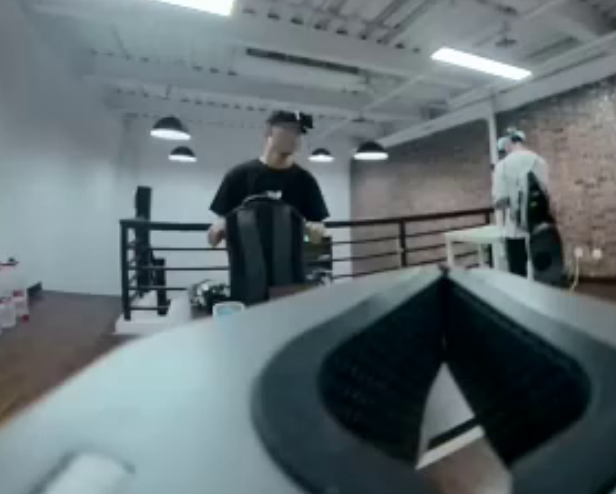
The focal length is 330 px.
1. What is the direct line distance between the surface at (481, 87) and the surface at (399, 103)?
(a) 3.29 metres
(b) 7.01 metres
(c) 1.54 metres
c
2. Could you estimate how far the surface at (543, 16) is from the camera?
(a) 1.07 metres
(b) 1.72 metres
b
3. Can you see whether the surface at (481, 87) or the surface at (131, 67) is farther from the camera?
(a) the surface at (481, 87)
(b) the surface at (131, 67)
b
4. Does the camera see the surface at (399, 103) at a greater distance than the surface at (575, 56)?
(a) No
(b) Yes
b
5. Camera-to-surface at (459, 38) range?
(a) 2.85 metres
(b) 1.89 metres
a
